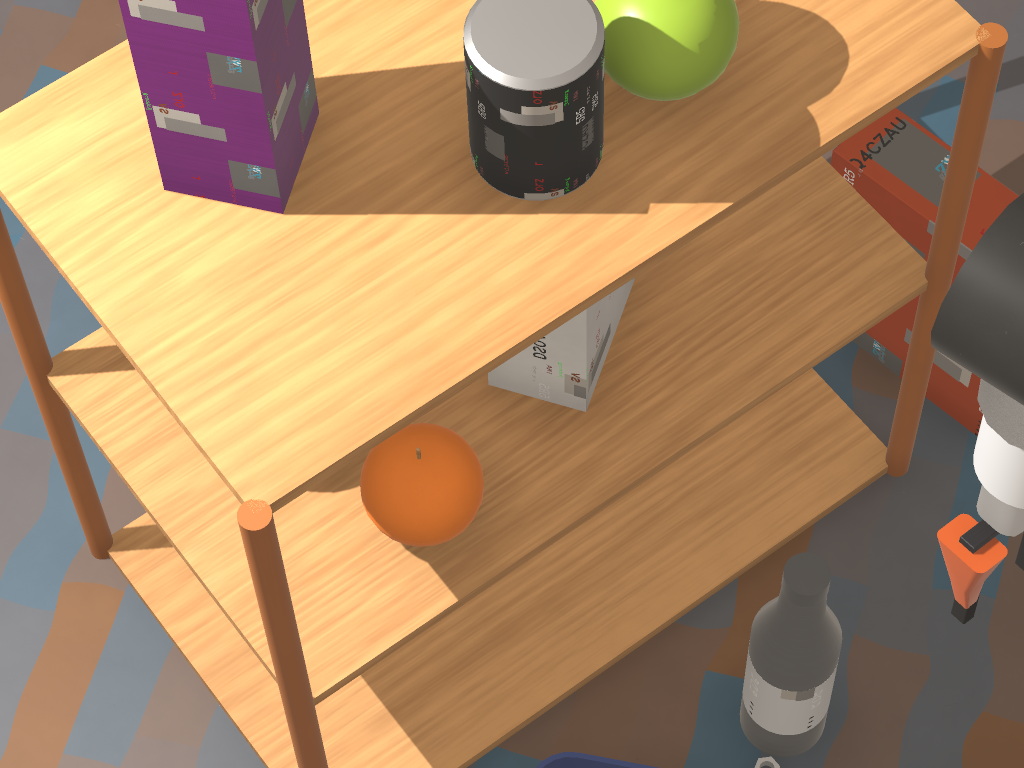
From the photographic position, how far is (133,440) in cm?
167.3

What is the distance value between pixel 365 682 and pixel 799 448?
14.40 inches

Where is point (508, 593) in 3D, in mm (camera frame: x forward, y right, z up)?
(1895, -3, -151)

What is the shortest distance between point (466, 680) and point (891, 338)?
40.8 centimetres

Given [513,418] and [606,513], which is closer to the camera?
[513,418]

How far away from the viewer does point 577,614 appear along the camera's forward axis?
6.186ft

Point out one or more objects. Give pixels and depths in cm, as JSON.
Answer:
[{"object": "can", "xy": [535, 94], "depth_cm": 136.2}]

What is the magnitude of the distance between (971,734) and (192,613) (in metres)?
0.559

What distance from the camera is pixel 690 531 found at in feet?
6.288

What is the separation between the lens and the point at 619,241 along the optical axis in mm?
1437

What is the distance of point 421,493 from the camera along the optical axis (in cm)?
157.7

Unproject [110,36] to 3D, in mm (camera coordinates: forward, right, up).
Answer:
(2166, -330, 285)

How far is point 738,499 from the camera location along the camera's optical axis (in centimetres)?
192.9

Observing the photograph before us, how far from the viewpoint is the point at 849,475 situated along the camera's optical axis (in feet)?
6.354

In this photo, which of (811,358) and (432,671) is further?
(432,671)

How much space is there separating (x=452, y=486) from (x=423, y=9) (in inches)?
11.20

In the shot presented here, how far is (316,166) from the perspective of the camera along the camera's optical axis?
1466 millimetres

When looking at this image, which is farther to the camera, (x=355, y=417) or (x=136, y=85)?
(x=136, y=85)
